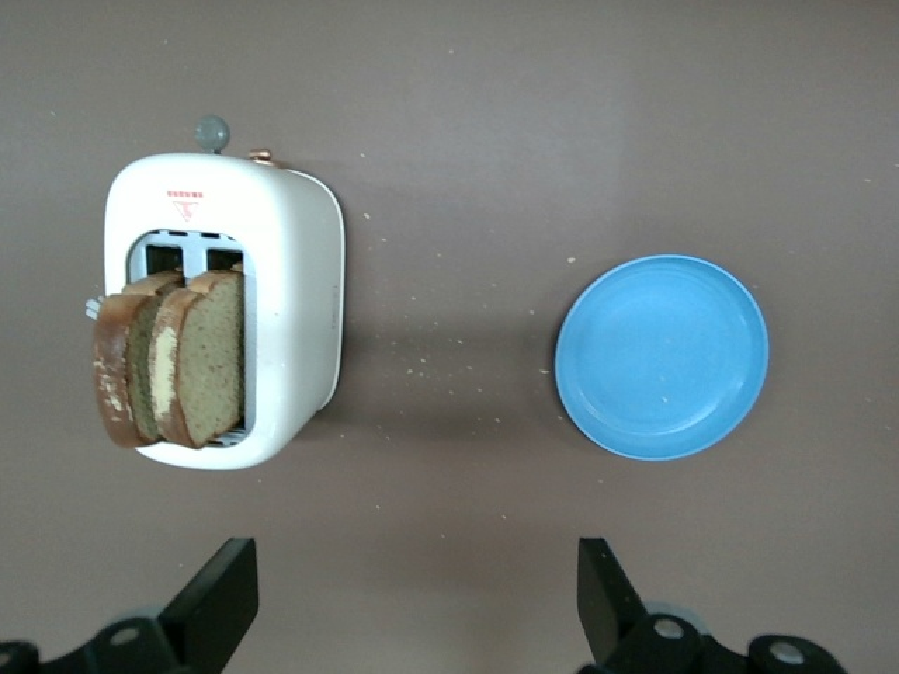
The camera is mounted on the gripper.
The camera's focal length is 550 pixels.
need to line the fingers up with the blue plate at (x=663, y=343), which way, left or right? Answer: right
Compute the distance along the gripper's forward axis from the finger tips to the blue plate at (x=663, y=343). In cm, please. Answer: 36.3
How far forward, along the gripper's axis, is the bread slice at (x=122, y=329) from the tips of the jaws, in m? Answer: 0.147
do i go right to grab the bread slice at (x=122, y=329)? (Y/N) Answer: N
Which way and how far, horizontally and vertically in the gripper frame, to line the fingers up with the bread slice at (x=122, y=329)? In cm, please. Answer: 17.8 left; 5.7 up
